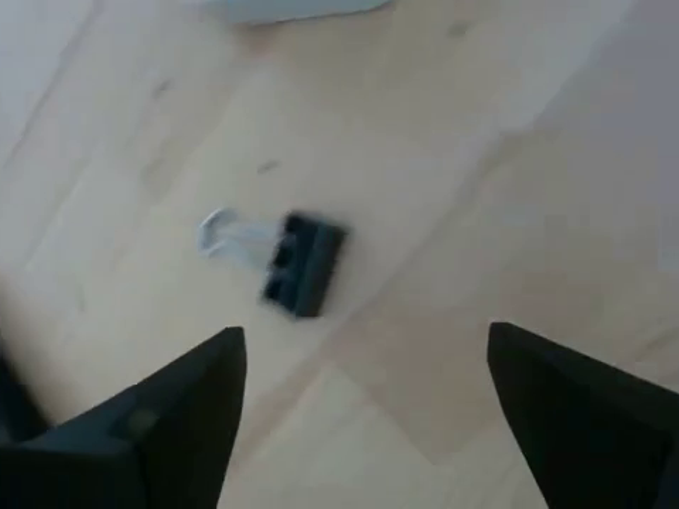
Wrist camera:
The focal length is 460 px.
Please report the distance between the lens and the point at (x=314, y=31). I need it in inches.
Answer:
5.9 in
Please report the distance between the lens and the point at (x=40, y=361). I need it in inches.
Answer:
7.4 in
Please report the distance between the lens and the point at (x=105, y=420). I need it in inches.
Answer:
2.4 in
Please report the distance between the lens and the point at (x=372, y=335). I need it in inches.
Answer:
5.5 in
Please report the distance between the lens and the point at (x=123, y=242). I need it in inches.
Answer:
6.9 in
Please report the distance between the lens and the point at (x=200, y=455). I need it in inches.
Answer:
3.0 in
